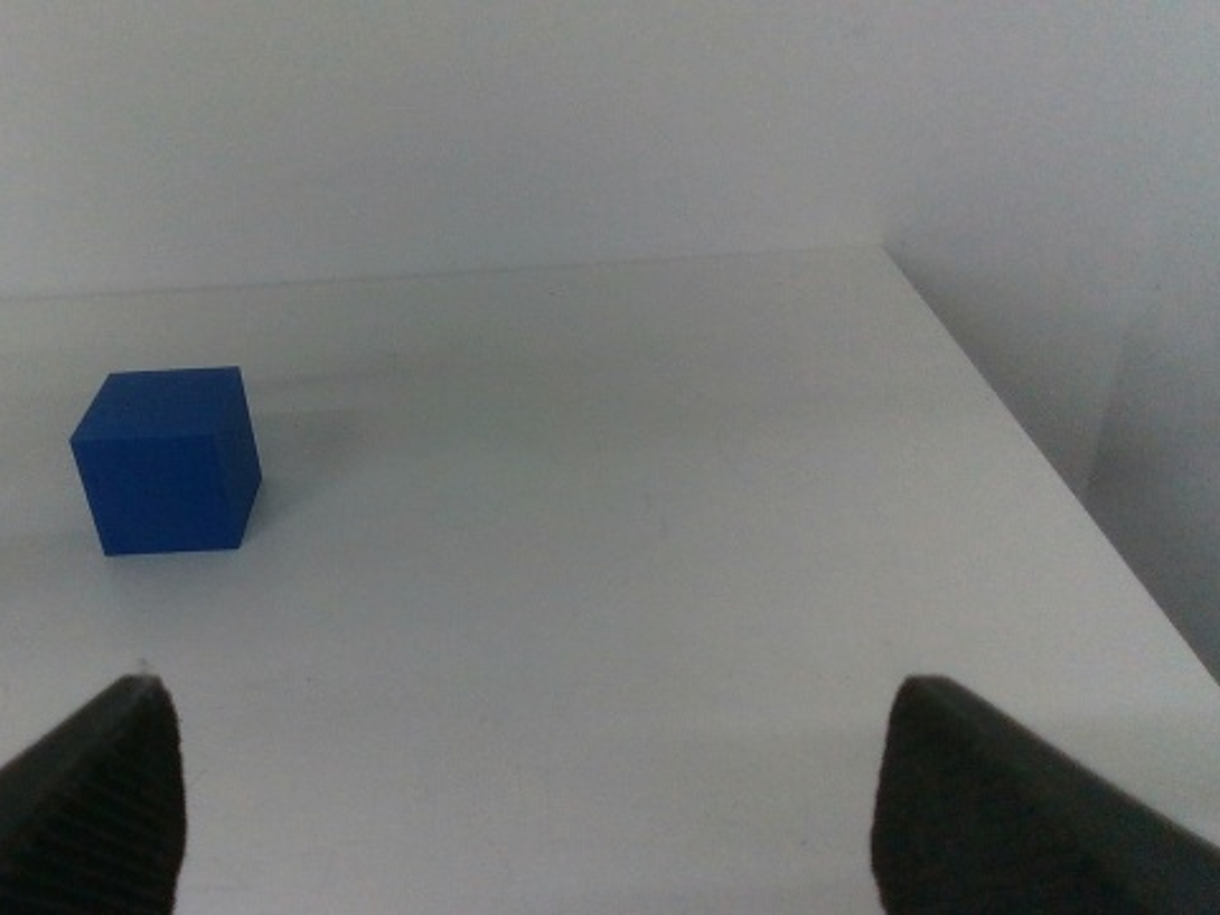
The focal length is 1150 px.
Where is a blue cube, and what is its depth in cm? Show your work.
Pixel: (166, 453)
Edges: (78, 466), (256, 456)
Apparent size = √((256 - 78)² + (466 - 456)²) = 178 px
True size ≈ 6.7 cm
Distance from the camera = focal length × true size / apparent size = 1150 × 6.7 / 178 = 43.3 cm
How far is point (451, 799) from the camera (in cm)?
31.6
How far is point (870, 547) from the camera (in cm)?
40.1
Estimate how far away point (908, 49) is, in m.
0.570
